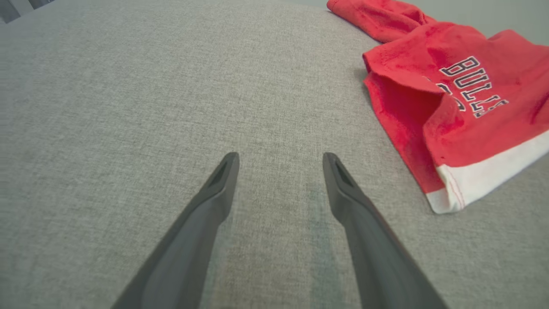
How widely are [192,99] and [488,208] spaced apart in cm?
19.6

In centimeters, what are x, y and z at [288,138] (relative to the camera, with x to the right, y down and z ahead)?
(0.8, -0.7, 13.1)

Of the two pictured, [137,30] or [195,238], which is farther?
[137,30]

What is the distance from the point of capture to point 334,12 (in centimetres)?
27.0

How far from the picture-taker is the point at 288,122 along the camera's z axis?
0.138 metres

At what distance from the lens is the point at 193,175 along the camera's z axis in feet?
0.363

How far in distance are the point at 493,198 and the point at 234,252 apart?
15.7 centimetres

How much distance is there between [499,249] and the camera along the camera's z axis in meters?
0.107

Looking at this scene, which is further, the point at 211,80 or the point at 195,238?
the point at 211,80

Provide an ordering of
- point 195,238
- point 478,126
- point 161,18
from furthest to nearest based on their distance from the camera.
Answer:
point 161,18 → point 478,126 → point 195,238

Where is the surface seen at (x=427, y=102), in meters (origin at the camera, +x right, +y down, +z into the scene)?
(0.101, -0.031, 0.136)

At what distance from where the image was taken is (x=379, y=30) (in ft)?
0.735

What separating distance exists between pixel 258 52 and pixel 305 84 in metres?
0.054

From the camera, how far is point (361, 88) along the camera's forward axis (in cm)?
16.9

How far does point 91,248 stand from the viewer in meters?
0.088

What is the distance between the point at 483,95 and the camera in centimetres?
15.3

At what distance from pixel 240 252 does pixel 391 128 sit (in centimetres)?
12.4

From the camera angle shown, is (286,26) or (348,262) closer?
(348,262)

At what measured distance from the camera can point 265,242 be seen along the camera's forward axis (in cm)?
9.8

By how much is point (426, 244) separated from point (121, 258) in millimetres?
145

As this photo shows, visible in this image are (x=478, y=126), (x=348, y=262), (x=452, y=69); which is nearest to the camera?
(x=348, y=262)

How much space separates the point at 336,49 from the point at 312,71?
0.051 metres

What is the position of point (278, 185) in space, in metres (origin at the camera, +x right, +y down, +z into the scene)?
(0.002, 0.019, 0.113)
